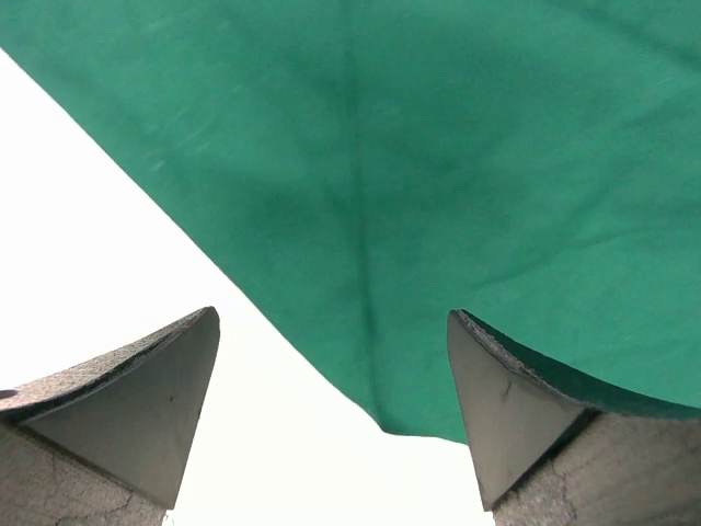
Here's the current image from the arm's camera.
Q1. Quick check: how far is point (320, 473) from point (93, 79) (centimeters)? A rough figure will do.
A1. 27 cm

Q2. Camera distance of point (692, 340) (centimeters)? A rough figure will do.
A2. 25 cm

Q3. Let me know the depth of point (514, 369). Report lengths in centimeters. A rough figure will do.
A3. 9 cm

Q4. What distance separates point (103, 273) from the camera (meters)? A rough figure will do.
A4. 0.23 m

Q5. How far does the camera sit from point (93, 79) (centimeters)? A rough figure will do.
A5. 19 cm

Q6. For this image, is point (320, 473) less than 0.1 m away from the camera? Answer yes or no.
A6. no

